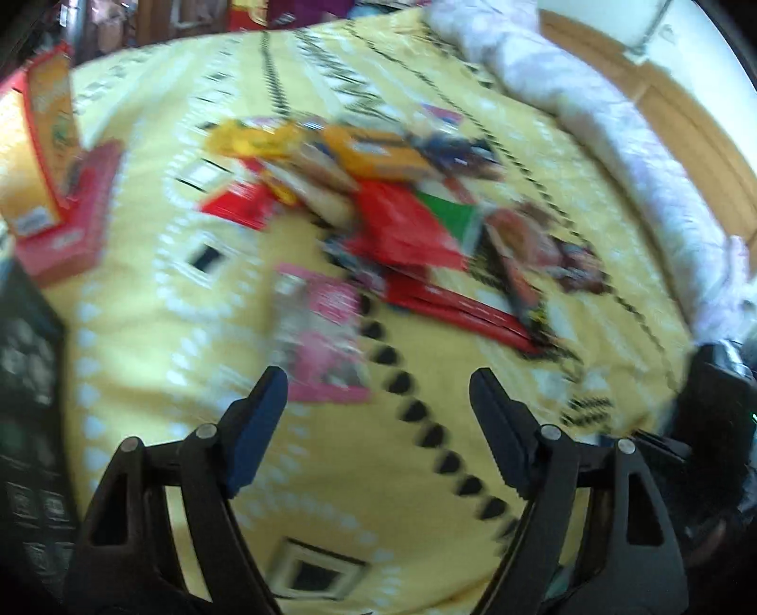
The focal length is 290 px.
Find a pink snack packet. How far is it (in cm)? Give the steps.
Location: (326, 336)
Endpoints: (272, 332), (358, 335)
Size in the image = sqrt((358 - 272)^2 + (335 - 332)^2) = 86 px
Physical size ≈ 5.0 cm
Depth = focal length * physical size / size in the image = 290 * 5.0 / 86 = 16.9 cm
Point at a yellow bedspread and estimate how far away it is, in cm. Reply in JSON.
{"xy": [142, 330], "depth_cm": 12.6}
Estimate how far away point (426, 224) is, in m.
0.183
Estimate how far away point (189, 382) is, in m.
0.124
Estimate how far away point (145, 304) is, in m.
0.134
